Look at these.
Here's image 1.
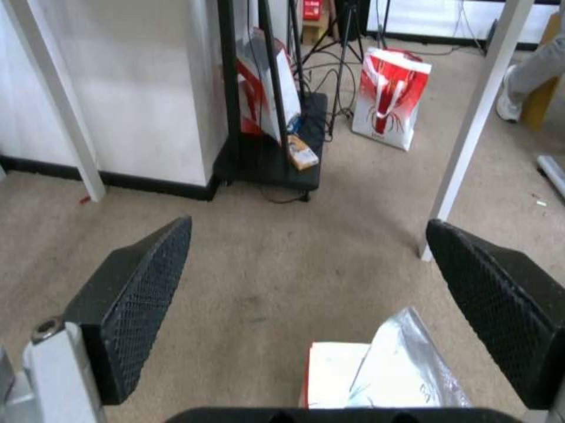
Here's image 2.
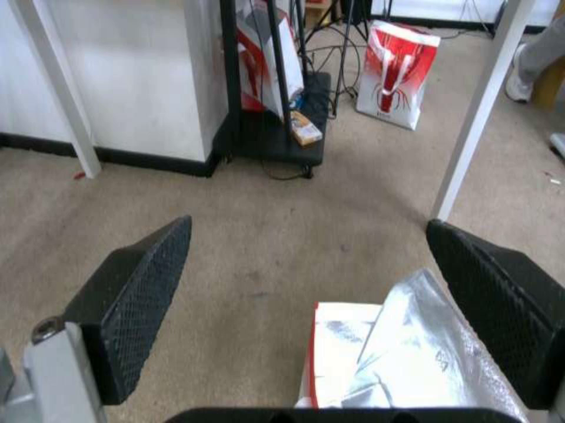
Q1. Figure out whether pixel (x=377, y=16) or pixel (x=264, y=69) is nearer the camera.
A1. Pixel (x=264, y=69)

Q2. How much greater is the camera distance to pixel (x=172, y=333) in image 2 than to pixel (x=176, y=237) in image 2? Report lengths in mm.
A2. 584 mm

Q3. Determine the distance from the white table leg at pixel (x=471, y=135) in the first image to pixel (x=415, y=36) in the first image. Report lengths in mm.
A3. 2264 mm

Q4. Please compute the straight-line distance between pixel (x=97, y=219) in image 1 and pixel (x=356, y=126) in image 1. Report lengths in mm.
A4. 1185 mm

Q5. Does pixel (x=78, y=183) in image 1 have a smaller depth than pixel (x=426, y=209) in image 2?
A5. Nope

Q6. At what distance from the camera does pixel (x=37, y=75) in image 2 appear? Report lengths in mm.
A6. 978 mm

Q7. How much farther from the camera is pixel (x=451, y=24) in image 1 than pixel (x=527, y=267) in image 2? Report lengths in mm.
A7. 2380 mm

